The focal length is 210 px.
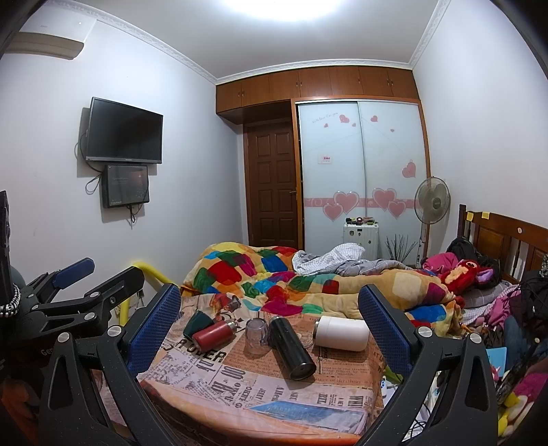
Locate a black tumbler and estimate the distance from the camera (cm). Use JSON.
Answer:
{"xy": [291, 347], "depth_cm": 43.2}

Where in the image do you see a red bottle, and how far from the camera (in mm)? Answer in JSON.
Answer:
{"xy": [213, 334], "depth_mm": 515}

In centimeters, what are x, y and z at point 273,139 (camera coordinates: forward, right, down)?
(294.8, 9.6, -129.4)

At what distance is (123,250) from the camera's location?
128.0cm

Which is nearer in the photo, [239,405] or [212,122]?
[239,405]

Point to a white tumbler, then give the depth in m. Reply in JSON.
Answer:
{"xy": [343, 333], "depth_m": 0.441}

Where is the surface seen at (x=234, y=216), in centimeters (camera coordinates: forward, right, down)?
(308.8, -47.7, -14.5)

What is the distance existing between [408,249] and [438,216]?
0.653 meters

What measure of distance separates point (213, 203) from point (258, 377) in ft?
7.558

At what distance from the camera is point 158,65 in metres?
1.350

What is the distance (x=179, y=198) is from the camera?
6.317 ft

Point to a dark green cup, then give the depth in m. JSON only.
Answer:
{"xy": [198, 324], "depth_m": 0.544}

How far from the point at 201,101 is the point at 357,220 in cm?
222.7

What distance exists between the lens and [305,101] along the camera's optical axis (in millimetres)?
2112

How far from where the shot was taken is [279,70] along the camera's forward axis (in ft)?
6.839

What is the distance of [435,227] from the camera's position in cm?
175.2

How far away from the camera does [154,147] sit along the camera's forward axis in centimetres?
146.1

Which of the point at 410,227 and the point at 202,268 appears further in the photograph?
the point at 410,227

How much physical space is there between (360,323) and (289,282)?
0.623 meters

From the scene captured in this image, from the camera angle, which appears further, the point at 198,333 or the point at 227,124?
the point at 227,124

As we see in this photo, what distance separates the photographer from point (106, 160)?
3.413 ft

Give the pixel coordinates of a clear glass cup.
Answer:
(256,335)
